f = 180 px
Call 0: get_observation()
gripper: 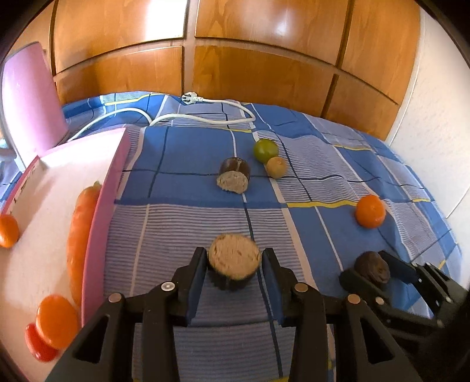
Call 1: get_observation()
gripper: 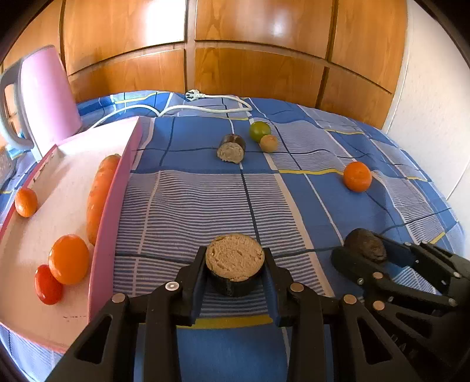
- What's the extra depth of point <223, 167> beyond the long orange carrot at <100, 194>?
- 7.8 cm
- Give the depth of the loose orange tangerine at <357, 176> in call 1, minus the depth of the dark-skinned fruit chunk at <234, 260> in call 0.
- 7.9 cm
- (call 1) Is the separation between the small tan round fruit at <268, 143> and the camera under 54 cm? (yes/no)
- yes
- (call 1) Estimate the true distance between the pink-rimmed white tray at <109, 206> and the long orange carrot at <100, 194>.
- 2.6 cm
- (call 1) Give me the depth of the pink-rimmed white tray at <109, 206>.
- 11.0 cm
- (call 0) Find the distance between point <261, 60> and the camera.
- 31.0 cm
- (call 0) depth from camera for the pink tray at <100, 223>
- 10.7 cm
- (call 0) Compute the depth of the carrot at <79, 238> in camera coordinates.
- 9.2 cm
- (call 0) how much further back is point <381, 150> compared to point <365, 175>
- 12.2 cm
